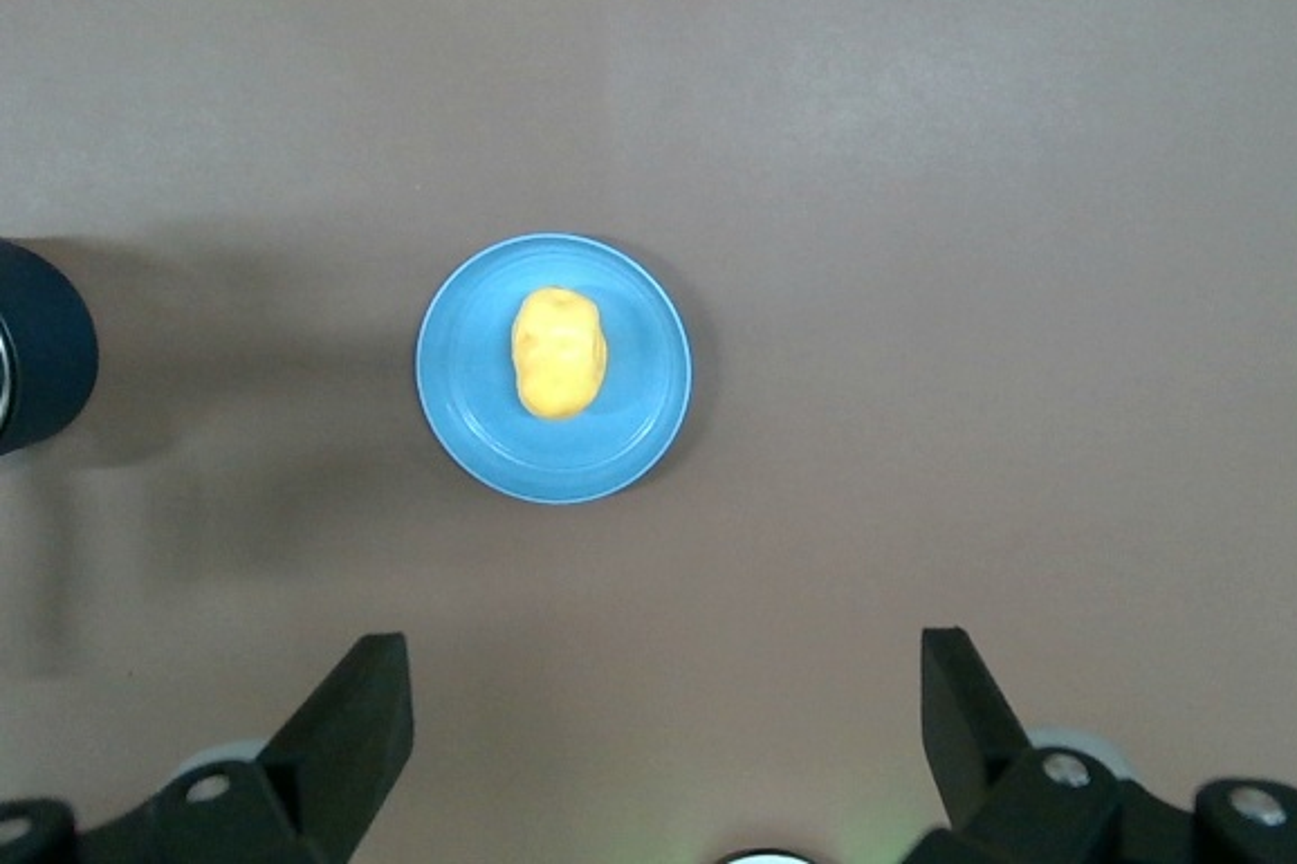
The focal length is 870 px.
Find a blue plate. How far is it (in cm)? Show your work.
Pixel: (546, 461)
Endpoints: (418, 369), (690, 369)
Apparent span = 690 − 418 = 272 px
True span ≈ 19.7 cm
Distance = focal length × true span ÷ apparent span = 870 × 19.7 ÷ 272 = 63.0 cm
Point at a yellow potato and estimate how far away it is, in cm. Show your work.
Pixel: (562, 348)
Endpoints: (559, 288), (559, 418)
Apparent span = 418 − 288 = 130 px
True span ≈ 9.0 cm
Distance = focal length × true span ÷ apparent span = 870 × 9.0 ÷ 130 = 60.2 cm
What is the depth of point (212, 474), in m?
0.669
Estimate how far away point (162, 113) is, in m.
0.624
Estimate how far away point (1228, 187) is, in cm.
62.0
